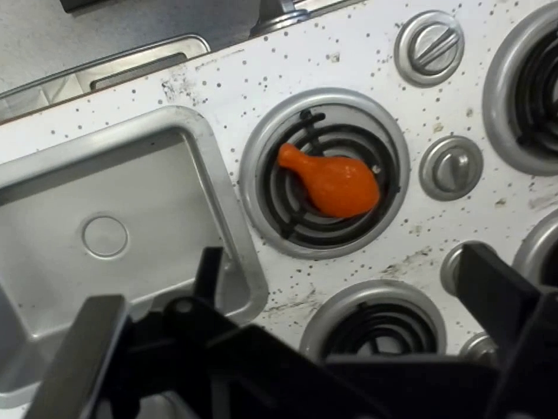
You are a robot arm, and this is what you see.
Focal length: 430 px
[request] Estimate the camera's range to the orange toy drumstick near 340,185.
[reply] 0.305 metres
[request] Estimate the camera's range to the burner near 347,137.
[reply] 0.316 metres
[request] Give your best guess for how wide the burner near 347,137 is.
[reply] 0.129 metres
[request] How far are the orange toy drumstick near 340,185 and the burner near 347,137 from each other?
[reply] 0.038 metres
